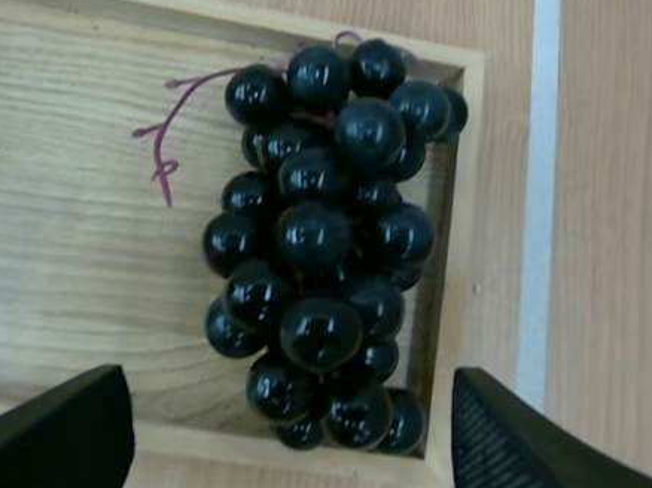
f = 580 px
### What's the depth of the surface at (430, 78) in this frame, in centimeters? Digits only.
22.8

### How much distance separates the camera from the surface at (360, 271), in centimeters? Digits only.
16.6

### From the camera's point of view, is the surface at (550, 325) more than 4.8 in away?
Yes.

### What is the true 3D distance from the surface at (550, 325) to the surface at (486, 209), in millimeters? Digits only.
52

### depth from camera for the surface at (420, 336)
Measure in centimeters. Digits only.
21.3

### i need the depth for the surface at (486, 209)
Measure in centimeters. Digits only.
23.2

